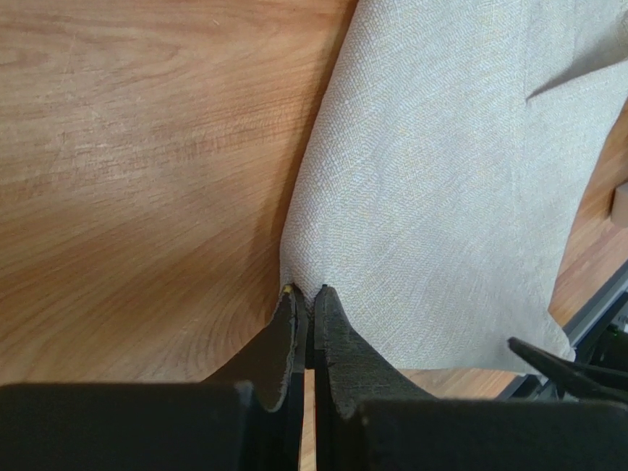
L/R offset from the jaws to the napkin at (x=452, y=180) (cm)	right: 5.9
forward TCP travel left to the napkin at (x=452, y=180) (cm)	6.6
